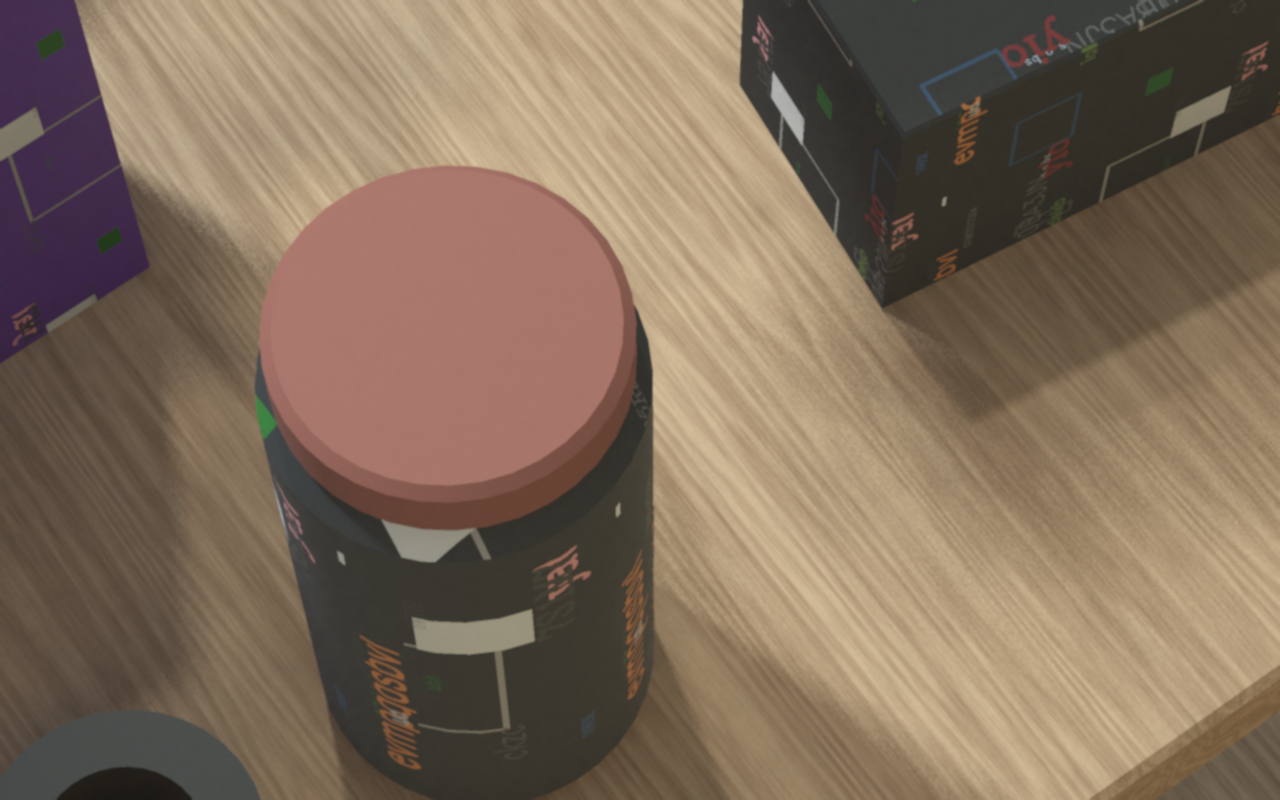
closest between the spot at [92, 743] and the jar at [465, 478]: The jar at [465, 478]
the spot at [1207, 435] observed depth: 28.0 inches
camera depth of the spot at [710, 473]: 27.9 inches
